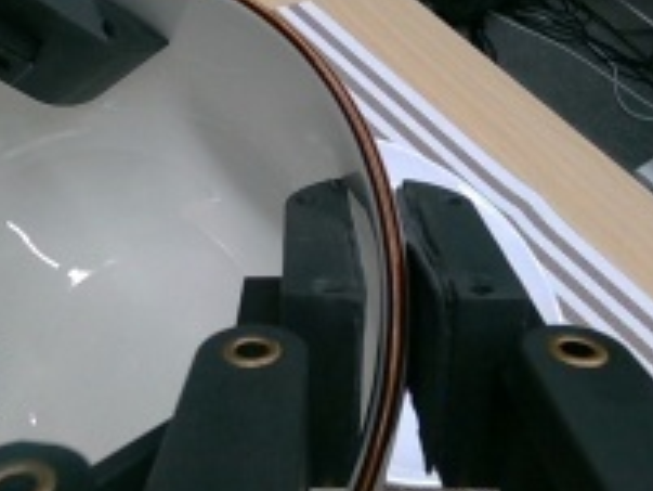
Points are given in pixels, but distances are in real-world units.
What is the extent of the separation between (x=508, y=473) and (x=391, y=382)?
0.048 feet

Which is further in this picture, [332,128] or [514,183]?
[514,183]

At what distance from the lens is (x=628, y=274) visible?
44.9 centimetres

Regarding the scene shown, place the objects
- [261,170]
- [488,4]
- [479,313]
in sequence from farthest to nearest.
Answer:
[488,4] > [261,170] > [479,313]

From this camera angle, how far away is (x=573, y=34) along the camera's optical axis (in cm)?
218.1

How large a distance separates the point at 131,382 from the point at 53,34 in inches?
2.52

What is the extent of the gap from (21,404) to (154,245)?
3.8cm

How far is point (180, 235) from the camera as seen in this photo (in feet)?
0.436

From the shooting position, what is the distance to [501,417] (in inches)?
2.78

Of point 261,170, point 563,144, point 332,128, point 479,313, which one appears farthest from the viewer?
point 563,144

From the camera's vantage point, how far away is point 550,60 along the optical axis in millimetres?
2019

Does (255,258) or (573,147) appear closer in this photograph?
(255,258)

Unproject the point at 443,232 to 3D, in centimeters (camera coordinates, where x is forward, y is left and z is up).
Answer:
(8.3, -1.4, 0.2)

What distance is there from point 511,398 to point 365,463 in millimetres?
16

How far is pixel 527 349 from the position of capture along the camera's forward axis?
0.066m

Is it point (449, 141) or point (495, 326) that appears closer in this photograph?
point (495, 326)

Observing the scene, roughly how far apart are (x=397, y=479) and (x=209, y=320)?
0.175 metres

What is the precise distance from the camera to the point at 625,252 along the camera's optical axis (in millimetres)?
463

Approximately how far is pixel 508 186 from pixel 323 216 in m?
0.392

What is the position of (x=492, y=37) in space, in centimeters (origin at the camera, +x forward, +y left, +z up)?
(198.8, -47.4, 59.6)

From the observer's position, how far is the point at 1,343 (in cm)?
13.4

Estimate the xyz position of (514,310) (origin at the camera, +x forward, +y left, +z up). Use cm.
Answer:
(6.9, -1.8, -0.6)

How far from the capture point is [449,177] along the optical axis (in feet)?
1.367
